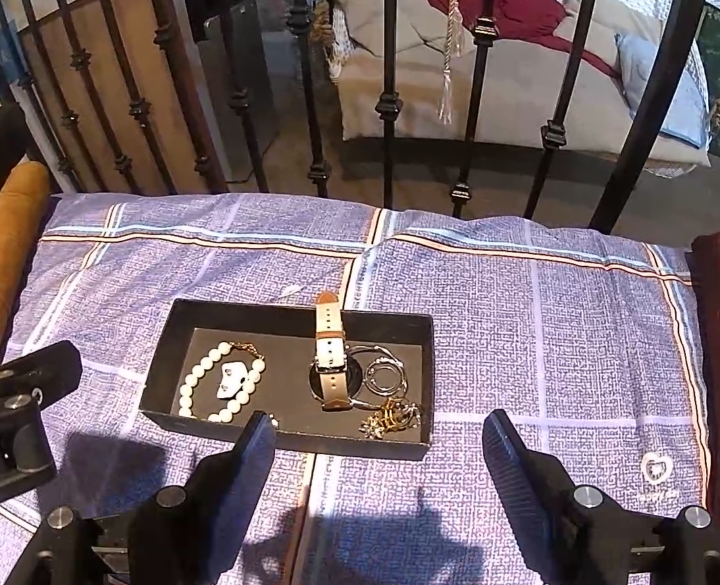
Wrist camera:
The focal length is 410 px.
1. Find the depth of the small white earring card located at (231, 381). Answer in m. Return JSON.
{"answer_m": 0.293}
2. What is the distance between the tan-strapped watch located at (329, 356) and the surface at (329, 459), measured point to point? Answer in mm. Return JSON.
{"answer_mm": 77}
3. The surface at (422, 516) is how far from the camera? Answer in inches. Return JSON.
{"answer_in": 9.2}
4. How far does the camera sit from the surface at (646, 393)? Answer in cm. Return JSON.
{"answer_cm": 25.9}
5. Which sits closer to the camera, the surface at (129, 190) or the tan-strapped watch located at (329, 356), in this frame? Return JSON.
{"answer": "tan-strapped watch located at (329, 356)"}
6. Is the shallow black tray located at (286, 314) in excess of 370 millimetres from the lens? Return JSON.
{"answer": false}
